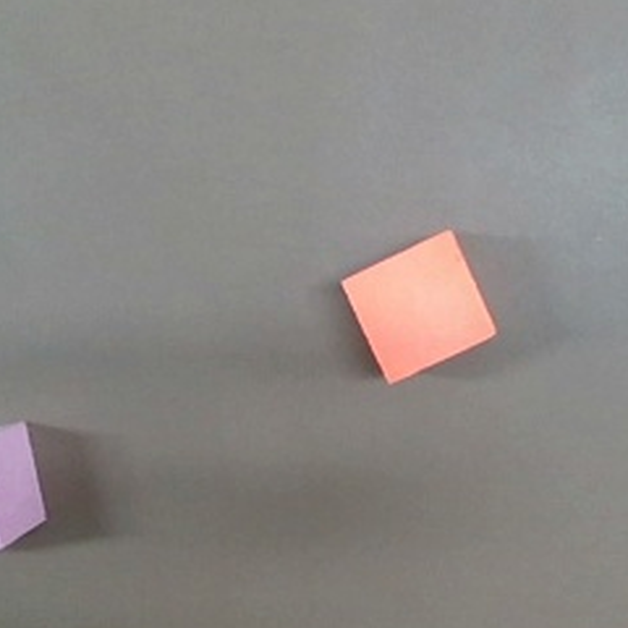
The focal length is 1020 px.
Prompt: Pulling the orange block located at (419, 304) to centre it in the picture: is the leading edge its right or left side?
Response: left

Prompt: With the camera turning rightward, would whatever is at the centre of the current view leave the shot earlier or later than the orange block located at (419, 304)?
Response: earlier

